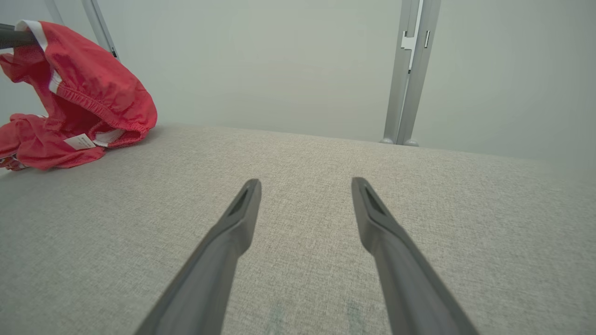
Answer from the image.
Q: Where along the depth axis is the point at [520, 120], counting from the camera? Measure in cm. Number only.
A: 50.4
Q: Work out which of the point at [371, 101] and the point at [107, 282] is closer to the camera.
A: point at [107, 282]
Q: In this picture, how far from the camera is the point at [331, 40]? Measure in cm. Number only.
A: 55.2
